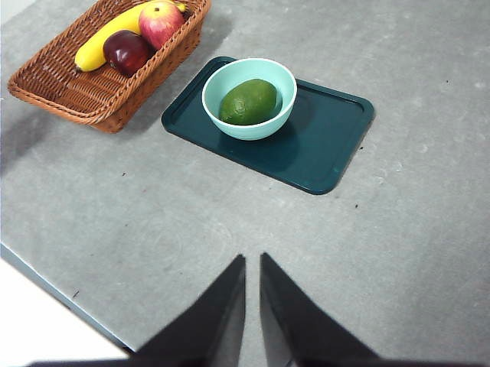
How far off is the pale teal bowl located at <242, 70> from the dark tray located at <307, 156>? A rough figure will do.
0.14 m

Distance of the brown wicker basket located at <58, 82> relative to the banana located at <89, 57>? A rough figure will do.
0.07 m

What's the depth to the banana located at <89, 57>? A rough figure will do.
0.52 m

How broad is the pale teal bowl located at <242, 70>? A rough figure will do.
0.11 m

